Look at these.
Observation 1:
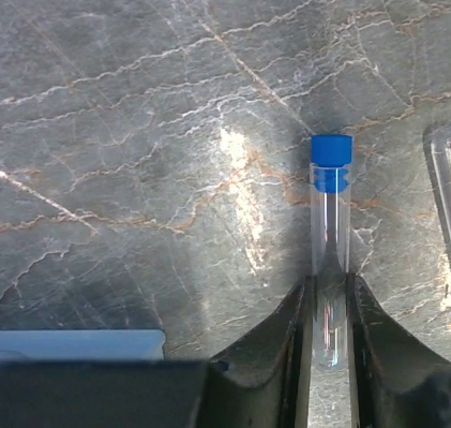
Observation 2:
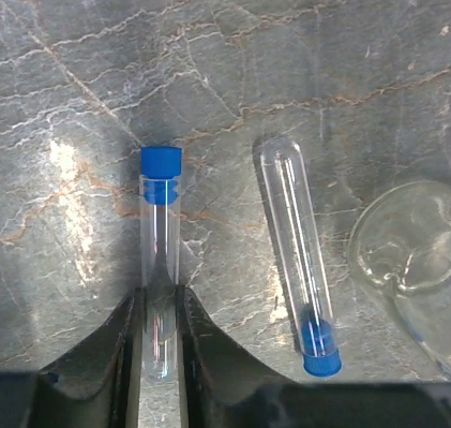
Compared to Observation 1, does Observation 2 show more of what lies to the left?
no

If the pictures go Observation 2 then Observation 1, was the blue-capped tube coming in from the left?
yes

